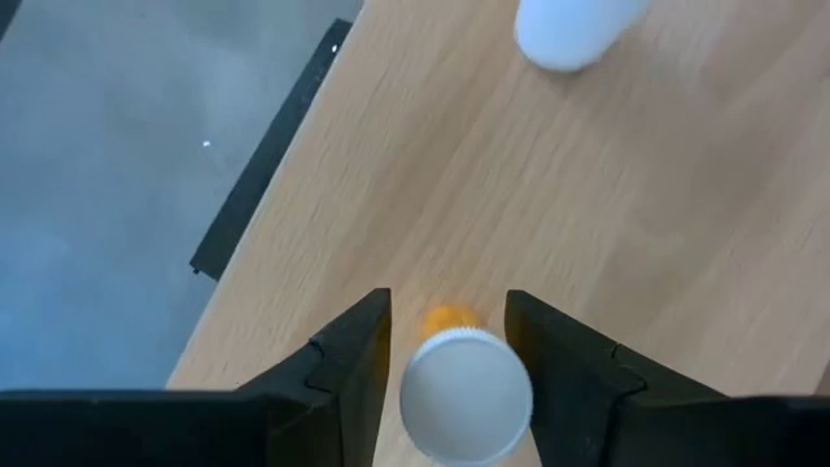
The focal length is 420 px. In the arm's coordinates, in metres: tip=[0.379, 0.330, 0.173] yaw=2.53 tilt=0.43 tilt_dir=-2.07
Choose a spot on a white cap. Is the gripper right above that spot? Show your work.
White cap: at (463, 388)
Spot straight below the gripper: (456, 310)
Gap right in the picture ≈ 0.000 m
Gap up in the picture ≈ -0.011 m
Picture right, in the arm's axes = (cos(yaw), sin(yaw)) = (cos(2.53), sin(2.53)) = (-0.819, 0.574)
Picture up, in the arm's axes = (-sin(yaw), cos(yaw)) = (-0.574, -0.819)
Move = gap right * picture right + gap up * picture up = 0.000 * (-0.819, 0.574) + (-0.011) * (-0.574, -0.819) = (0.006, 0.009) m
Target = tip + move = (0.379, 0.330) + (0.006, 0.009) = (0.385, 0.339) m
Distance to move = sqrt(0.006^2 + 0.009^2) = 0.011 m
Lined up (within 0.02 m)? 0.011 < 0.02, so yes
